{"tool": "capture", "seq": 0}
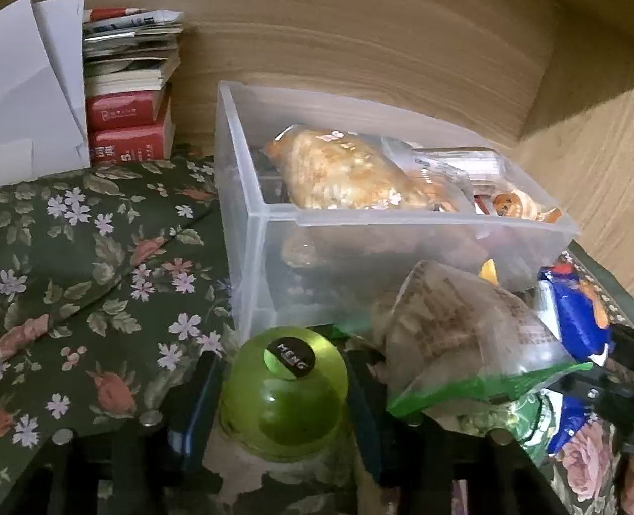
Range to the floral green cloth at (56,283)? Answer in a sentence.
Seen from the camera, the floral green cloth at (56,283) lies at a depth of 0.123 metres.

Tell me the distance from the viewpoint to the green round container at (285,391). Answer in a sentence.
The z-distance from the camera to the green round container at (285,391) is 0.089 metres.

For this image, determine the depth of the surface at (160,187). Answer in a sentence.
From the viewpoint of this photo, the surface at (160,187) is 0.182 metres away.

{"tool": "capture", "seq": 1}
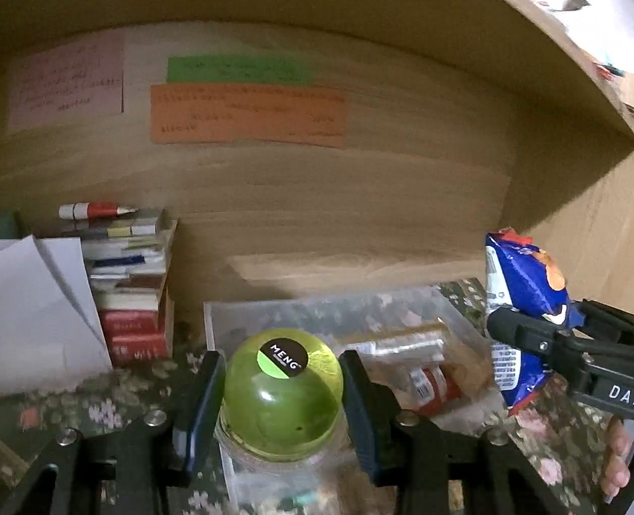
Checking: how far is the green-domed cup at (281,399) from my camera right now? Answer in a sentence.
From the lens, the green-domed cup at (281,399) is about 0.095 metres away.

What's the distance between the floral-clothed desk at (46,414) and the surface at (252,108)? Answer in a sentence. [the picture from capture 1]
The floral-clothed desk at (46,414) and the surface at (252,108) sit about 0.338 metres from each other.

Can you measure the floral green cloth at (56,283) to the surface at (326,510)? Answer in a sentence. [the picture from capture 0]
The surface at (326,510) lies at a distance from the floral green cloth at (56,283) of about 0.170 metres.

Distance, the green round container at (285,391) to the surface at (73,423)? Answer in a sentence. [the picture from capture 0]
The estimated distance from the surface at (73,423) to the green round container at (285,391) is 0.085 metres.

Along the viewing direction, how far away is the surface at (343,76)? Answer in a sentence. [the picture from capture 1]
The estimated depth of the surface at (343,76) from the camera is 0.294 metres.

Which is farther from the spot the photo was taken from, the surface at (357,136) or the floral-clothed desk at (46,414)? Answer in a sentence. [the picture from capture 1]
Between the surface at (357,136) and the floral-clothed desk at (46,414), the object deeper in the scene is the surface at (357,136).

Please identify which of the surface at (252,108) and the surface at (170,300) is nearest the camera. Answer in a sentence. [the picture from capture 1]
Of the surface at (252,108) and the surface at (170,300), the lower depth value goes to the surface at (252,108).

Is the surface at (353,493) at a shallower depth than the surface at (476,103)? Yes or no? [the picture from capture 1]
yes

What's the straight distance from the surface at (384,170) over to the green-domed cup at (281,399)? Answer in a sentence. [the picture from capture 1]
Taking depth into account, the surface at (384,170) and the green-domed cup at (281,399) are 0.326 metres apart.

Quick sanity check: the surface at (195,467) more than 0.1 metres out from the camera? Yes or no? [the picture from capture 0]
no

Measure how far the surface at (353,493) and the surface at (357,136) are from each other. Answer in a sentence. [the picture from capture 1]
A straight line from the surface at (353,493) to the surface at (357,136) would be 0.338 metres long.

